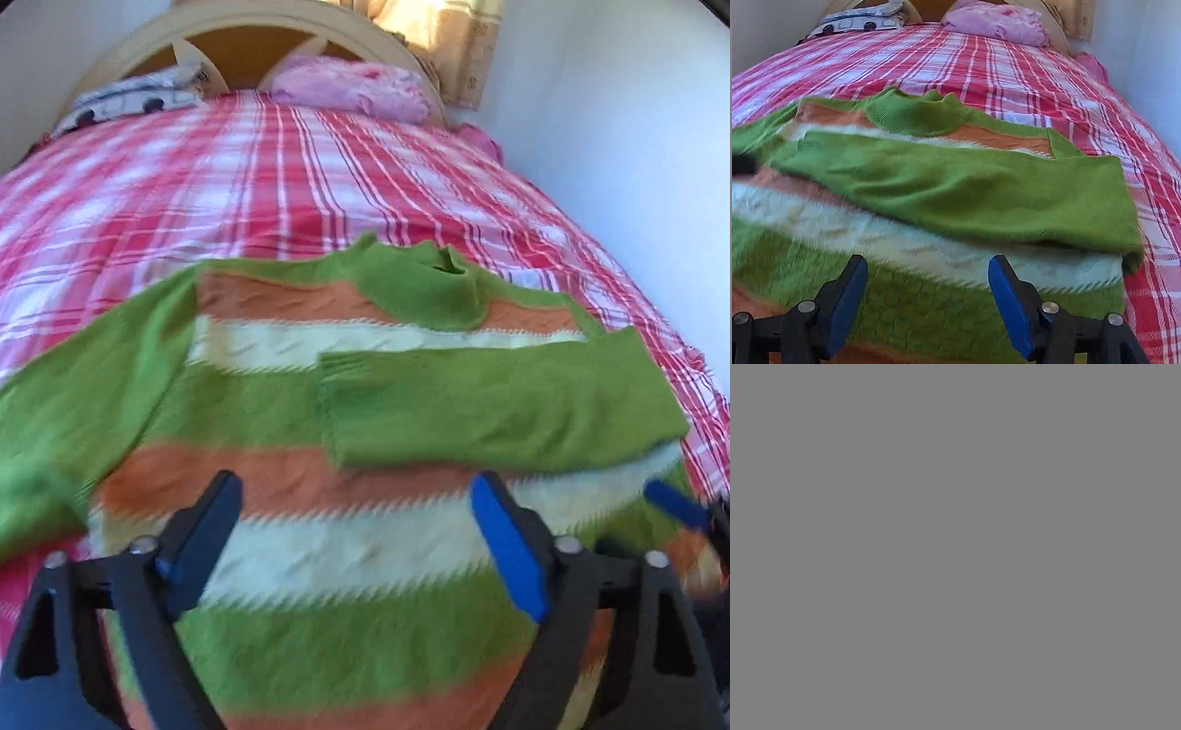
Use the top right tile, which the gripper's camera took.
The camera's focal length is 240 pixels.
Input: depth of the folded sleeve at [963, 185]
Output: I'd estimate 0.17 m.
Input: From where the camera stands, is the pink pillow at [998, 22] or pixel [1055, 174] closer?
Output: Pixel [1055, 174] is closer to the camera.
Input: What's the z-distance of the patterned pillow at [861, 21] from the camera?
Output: Roughly 1.09 m.
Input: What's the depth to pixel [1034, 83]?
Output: The depth is 0.48 m.
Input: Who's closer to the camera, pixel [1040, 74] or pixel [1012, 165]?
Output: Should be pixel [1012, 165].
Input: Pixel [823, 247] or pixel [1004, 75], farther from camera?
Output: Pixel [1004, 75] is the farther one.
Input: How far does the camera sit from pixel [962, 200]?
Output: That's 0.16 m.
